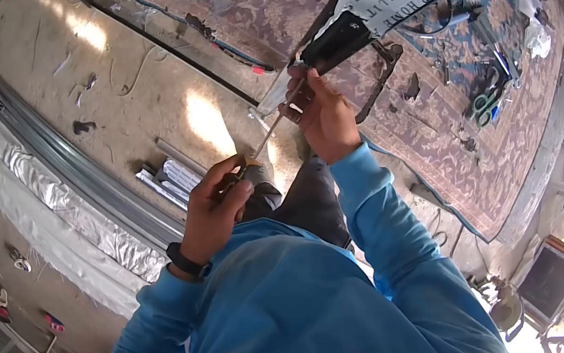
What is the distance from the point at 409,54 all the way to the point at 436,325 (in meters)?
0.565

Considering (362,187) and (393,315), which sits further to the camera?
(362,187)

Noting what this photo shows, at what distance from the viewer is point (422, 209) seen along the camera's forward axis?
5.006 ft

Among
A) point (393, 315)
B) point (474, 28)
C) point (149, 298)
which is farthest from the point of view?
point (474, 28)

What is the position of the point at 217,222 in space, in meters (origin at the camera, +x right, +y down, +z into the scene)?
(-0.082, 0.060, 0.360)

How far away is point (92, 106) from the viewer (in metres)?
1.197

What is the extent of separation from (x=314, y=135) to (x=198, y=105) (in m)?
0.981

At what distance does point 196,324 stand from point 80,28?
1.516 metres

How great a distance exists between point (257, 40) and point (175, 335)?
547 millimetres

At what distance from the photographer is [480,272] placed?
1.659 m

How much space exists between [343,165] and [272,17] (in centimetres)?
35.1

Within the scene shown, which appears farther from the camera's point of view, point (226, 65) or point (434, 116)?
point (226, 65)

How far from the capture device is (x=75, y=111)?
3.870 feet

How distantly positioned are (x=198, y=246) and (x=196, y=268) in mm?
35

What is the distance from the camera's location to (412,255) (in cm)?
37.4

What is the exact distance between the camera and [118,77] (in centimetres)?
119.4

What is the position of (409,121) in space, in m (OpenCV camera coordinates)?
(0.290, -0.121, 0.603)

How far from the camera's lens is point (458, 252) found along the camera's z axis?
5.214 ft

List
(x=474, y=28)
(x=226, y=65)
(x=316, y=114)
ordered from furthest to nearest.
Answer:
(x=226, y=65)
(x=474, y=28)
(x=316, y=114)

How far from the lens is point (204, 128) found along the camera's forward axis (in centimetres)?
129.1

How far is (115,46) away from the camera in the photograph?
3.767 feet

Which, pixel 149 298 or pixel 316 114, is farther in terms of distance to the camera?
pixel 316 114

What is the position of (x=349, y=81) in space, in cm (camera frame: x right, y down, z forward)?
(14.3, -19.7, 57.2)
